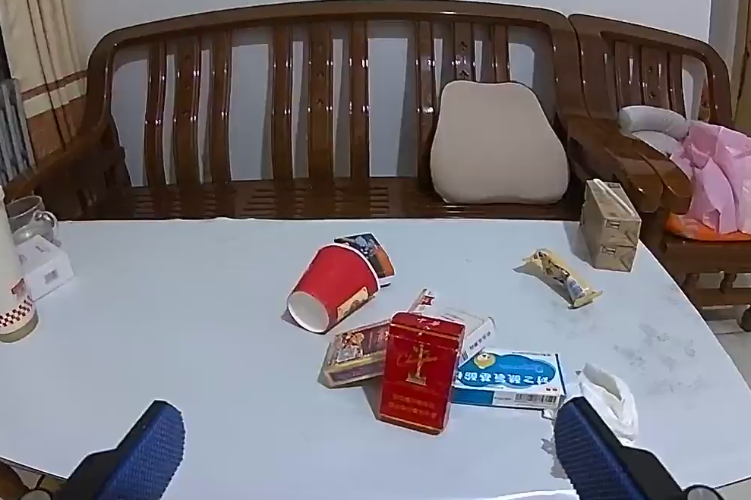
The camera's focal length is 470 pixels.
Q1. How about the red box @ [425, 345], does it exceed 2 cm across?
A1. yep

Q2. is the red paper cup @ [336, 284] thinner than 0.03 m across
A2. nope

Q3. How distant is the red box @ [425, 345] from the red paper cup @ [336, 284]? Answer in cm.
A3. 16 cm

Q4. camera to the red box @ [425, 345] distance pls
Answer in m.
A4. 0.34 m

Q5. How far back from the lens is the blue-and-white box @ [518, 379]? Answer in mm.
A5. 380 mm

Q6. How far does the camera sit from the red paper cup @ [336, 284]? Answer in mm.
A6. 474 mm

